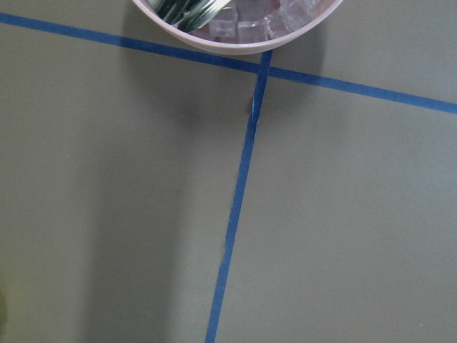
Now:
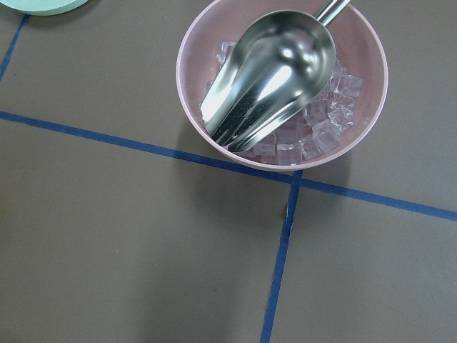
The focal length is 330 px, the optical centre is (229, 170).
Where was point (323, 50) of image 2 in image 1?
out of view
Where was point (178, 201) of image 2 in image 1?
[129, 98]
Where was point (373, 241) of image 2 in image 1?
[345, 133]
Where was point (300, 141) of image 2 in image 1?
[265, 17]
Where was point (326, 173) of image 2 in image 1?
[297, 59]
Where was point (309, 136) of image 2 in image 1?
[276, 11]
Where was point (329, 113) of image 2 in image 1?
out of view
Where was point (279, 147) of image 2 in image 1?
[240, 25]
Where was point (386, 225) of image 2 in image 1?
[360, 116]
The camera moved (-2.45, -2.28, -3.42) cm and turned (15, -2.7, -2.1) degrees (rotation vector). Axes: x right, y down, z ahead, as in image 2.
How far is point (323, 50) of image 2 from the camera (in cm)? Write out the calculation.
Match in image 1: out of view, so can't triangulate
Estimated depth ≈ 32.2 cm
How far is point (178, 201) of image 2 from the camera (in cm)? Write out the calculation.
Match in image 1: (129, 98)
Lens distortion: small
Corrected for the turn = (129, 98) rotated by (-15, 2.7, 2.1) degrees = (149, 183)
Disparity in x = 149 - 178 = -29 px
Pixels from centre = 149 - 229 = -80 px
Depth = (focal length * move right - pixels from centre * move ahead) / disparity = (330 * (-2.45) - (-80) * (-3.42)) / (-29) = (-808.5 - 273.6) / (-29) = -1082.1 / (-29) = 37.3 cm
